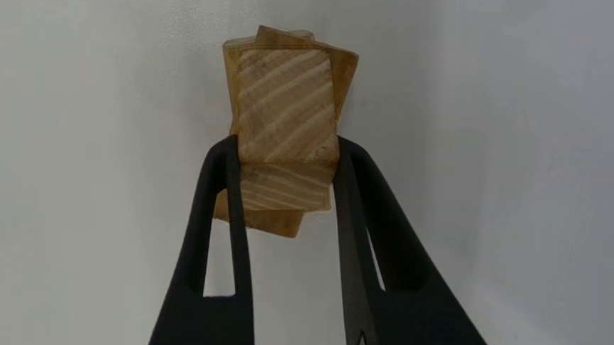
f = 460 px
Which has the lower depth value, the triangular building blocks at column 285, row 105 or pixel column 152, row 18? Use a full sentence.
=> Of the triangular building blocks at column 285, row 105 and pixel column 152, row 18, the camera is closer to the triangular building blocks at column 285, row 105.
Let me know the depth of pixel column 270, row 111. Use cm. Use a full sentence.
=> In camera coordinates, pixel column 270, row 111 has a depth of 12.1cm.
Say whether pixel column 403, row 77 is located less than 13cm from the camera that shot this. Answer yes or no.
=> No.
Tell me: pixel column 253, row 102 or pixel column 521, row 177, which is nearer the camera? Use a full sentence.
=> Of pixel column 253, row 102 and pixel column 521, row 177, the lower depth value goes to pixel column 253, row 102.
